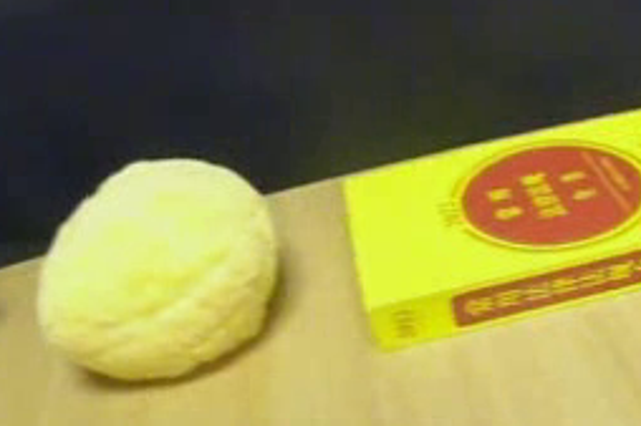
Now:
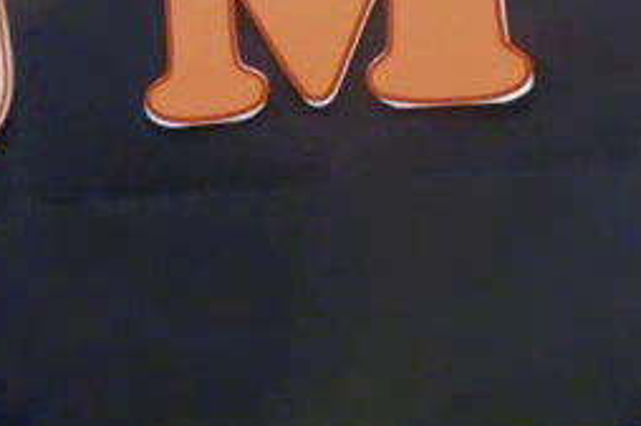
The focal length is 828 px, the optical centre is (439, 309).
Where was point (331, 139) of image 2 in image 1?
out of view
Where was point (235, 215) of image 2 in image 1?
out of view
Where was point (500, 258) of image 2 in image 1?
out of view
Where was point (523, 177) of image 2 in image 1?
out of view
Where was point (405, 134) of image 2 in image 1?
out of view
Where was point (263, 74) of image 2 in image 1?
out of view
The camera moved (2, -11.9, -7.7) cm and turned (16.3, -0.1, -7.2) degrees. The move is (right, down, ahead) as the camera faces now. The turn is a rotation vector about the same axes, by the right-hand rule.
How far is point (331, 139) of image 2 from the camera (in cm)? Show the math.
In image 1: out of view, so can't triangulate
Depth ≈ 72.6 cm
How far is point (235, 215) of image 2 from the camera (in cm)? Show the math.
In image 1: out of view, so can't triangulate
Depth ≈ 75.6 cm
